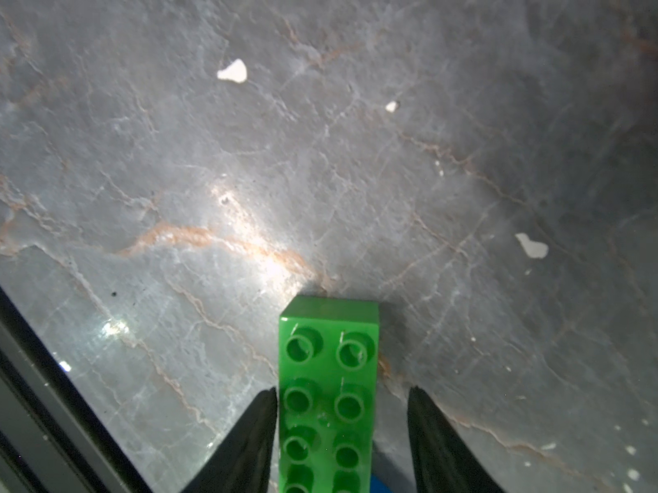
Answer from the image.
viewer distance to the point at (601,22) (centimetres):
7.8
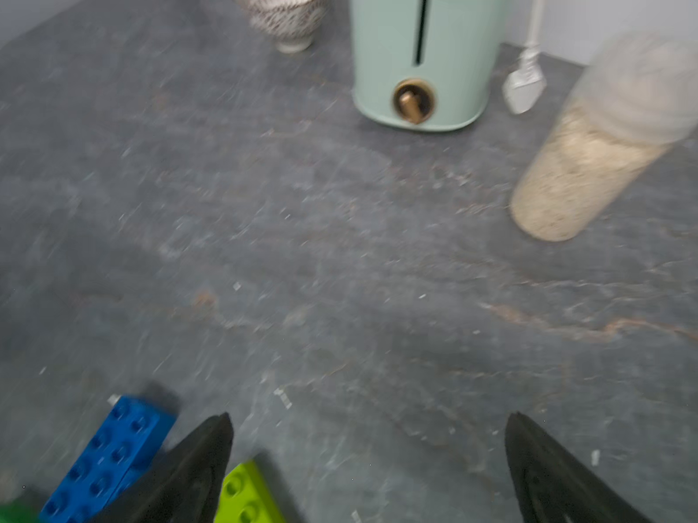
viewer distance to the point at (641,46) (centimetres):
15.5
